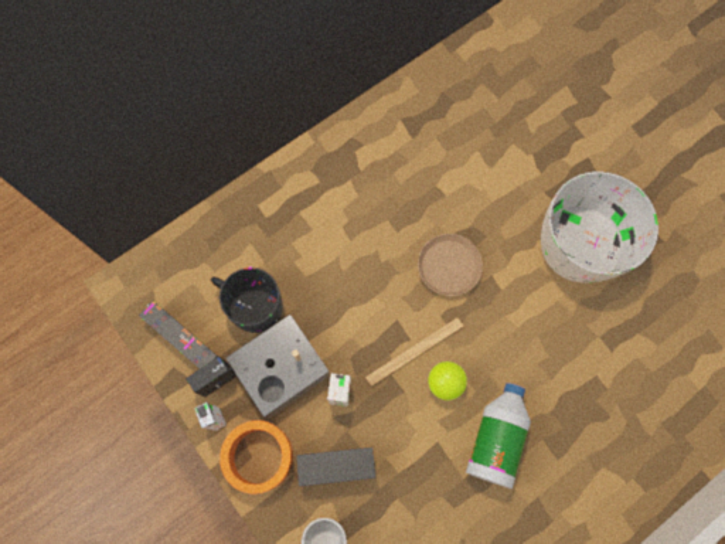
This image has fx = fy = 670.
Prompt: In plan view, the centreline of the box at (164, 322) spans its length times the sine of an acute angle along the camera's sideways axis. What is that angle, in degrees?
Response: 53°

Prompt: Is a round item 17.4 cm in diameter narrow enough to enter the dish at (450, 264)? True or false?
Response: False

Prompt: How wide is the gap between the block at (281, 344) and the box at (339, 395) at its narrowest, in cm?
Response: 0.9 cm

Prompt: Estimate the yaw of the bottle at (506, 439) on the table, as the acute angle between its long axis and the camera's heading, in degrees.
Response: 17°

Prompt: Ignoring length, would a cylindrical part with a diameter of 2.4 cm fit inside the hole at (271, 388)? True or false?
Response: True

